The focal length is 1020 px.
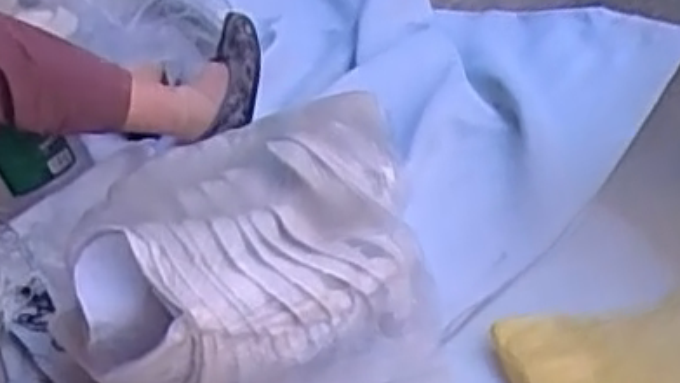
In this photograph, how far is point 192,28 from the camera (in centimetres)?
178.3

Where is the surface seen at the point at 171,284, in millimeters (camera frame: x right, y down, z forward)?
(-167, 92, 1021)

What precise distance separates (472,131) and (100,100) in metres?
0.538

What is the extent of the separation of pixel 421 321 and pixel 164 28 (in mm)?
897

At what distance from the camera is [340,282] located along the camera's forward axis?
1.080m

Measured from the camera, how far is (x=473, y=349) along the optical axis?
1104 mm

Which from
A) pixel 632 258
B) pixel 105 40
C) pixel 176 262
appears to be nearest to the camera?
pixel 176 262

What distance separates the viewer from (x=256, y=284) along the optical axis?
106.0cm

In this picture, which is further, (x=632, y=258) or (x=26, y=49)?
(x=26, y=49)

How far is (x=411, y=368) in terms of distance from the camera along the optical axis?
106.8cm

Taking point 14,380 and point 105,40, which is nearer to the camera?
point 14,380

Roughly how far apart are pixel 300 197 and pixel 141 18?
0.790 m

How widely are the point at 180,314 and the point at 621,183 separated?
67.1cm

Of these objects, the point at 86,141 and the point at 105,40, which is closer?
the point at 86,141

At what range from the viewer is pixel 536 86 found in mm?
1601

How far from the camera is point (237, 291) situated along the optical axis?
1.053 m

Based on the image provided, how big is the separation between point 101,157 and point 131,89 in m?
0.177

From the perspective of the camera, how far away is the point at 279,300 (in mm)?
1060

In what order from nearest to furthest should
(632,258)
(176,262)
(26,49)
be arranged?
(176,262), (632,258), (26,49)

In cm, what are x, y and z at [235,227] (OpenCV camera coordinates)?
(-11.0, 3.8, 108.5)

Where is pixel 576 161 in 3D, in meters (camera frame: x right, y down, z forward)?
(0.343, -0.044, 1.457)

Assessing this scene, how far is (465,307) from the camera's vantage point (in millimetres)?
1150

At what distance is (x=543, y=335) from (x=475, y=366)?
0.081 m
